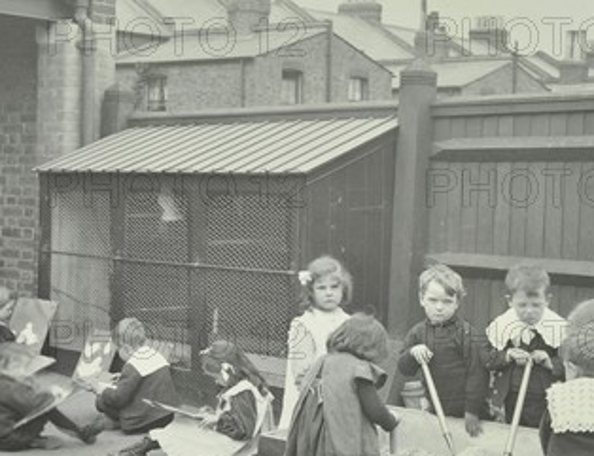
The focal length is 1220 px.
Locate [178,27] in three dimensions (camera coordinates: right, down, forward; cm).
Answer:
(-375, -634, 3881)

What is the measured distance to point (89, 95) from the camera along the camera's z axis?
11643 mm

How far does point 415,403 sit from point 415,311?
2396mm

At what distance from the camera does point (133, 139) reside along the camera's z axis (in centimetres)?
1116

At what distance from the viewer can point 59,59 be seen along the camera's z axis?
11694 mm

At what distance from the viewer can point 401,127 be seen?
9.22 metres

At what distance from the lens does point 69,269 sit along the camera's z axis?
10632 mm

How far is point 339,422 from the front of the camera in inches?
220

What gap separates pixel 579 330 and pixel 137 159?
564cm

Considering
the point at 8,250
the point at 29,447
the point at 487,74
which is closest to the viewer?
the point at 29,447

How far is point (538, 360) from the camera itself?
19.8 feet

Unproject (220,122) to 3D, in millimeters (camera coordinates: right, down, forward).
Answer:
(-677, -932, 10784)

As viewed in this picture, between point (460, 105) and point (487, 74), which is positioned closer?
point (460, 105)

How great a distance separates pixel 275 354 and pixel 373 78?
104 feet

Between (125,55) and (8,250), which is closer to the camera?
(8,250)

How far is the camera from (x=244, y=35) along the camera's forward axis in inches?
1489

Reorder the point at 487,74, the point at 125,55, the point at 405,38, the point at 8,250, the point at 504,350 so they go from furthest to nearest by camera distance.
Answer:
the point at 405,38, the point at 487,74, the point at 125,55, the point at 8,250, the point at 504,350

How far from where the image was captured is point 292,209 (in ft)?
28.4

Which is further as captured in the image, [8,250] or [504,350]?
[8,250]

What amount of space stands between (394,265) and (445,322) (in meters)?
2.78

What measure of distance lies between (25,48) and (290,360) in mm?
6333

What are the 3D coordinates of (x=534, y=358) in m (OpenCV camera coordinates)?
(1.17, 0.64, 6.03)

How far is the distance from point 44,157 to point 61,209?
104 centimetres
